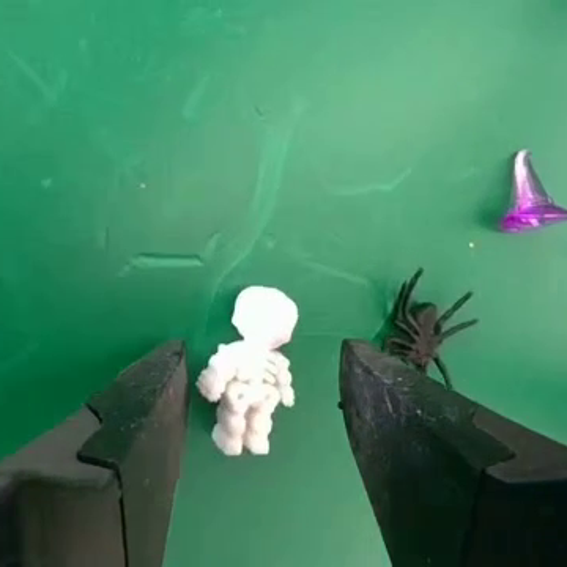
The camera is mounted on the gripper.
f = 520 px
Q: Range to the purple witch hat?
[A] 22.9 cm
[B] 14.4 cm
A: [B] 14.4 cm
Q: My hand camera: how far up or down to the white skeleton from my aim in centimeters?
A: down 0.5 cm
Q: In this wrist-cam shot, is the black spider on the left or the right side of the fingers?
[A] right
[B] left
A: [A] right
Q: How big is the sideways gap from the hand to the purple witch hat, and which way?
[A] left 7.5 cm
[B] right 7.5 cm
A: [B] right 7.5 cm
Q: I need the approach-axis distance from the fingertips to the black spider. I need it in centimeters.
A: 2.4 cm
